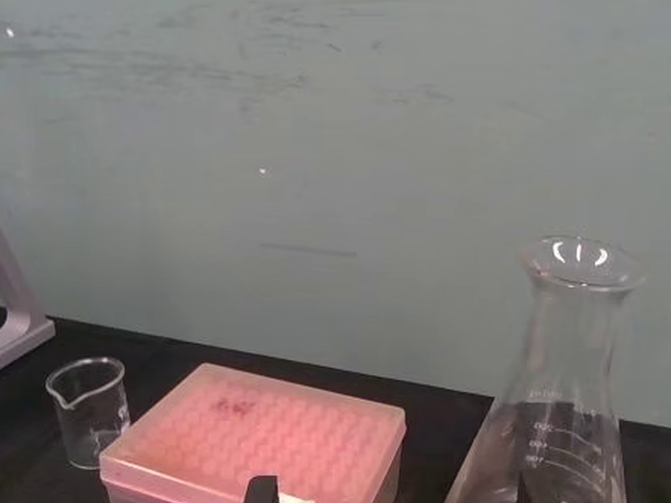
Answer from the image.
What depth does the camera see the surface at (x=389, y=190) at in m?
0.633 m, roughly.
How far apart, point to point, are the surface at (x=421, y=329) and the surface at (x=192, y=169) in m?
Roughly 0.323 m in a straight line.
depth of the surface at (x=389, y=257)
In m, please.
Its depth is about 0.662 m.
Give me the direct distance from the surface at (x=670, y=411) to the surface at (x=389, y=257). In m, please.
roughly 0.342 m
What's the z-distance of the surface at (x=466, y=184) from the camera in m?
Maybe 0.602 m.
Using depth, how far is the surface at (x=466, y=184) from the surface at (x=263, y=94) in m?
About 0.233 m apart.
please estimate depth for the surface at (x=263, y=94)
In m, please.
0.643 m from the camera.
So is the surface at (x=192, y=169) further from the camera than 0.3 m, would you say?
yes
